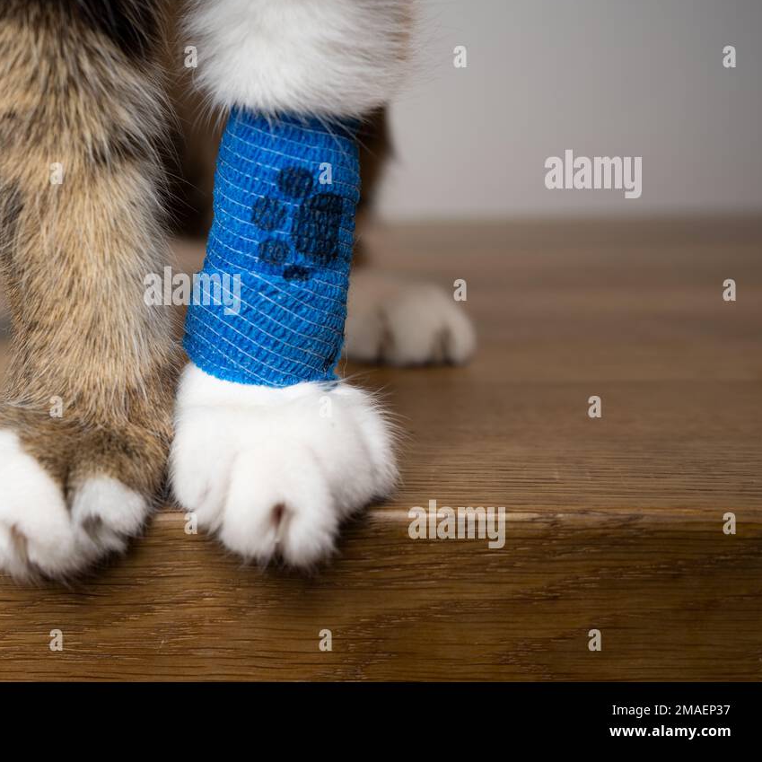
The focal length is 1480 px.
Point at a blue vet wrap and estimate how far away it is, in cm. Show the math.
Pixel: (277, 249)
Endpoints: (261, 385), (296, 117)
Apparent size = √((296 - 261)² + (385 - 117)²) = 270 px
True size ≈ 4.9 cm
Distance from the camera = focal length × true size / apparent size = 1480 × 4.9 / 270 = 26.9 cm
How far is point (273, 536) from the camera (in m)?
0.24
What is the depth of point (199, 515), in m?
0.25
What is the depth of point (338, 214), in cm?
27.1
